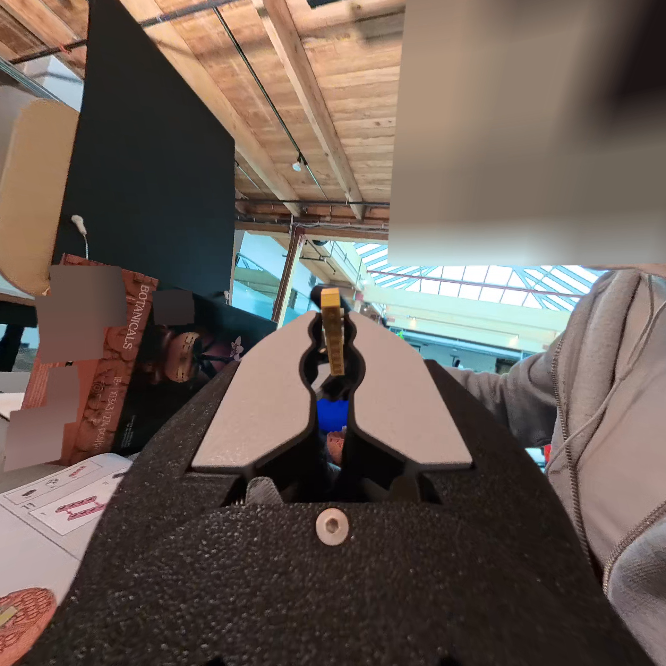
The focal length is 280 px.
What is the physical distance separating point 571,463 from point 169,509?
320mm

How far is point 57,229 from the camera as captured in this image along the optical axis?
0.319 m

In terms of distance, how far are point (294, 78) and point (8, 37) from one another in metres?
3.506

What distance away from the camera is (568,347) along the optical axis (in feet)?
1.003

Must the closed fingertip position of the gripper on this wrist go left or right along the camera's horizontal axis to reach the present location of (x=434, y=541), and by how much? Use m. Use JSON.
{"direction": "right", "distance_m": 0.017}

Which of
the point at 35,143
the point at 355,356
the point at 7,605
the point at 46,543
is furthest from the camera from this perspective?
the point at 35,143

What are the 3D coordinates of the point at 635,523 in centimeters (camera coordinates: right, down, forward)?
(18.8, 11.8, 17.4)

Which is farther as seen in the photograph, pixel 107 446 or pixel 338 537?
pixel 107 446

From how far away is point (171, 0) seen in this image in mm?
2432

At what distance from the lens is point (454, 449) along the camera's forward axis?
66 millimetres

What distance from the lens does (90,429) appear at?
263 mm

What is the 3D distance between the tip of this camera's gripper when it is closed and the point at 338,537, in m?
0.103

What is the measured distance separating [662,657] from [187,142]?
75.2 centimetres

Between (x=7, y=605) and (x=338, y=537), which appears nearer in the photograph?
(x=338, y=537)

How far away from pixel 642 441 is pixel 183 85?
78.6 cm

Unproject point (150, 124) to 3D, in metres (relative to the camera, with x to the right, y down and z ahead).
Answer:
(-0.286, -0.325, 0.437)

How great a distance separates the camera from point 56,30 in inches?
110.65

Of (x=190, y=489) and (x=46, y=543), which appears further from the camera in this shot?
(x=46, y=543)

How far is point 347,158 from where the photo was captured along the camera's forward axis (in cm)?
384.5

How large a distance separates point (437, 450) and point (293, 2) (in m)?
3.433

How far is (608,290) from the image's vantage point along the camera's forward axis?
287 millimetres

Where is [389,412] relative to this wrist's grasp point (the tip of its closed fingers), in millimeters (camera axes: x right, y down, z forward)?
(15, 31, -68)

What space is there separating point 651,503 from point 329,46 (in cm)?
352.1

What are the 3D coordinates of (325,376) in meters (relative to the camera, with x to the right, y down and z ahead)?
(-0.009, 0.051, 0.324)

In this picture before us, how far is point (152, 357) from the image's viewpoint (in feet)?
1.001

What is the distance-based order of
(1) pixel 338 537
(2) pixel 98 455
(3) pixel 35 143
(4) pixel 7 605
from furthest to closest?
(3) pixel 35 143
(2) pixel 98 455
(4) pixel 7 605
(1) pixel 338 537

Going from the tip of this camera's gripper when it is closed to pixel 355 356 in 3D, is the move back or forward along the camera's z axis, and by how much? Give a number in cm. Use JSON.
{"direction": "back", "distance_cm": 4.4}
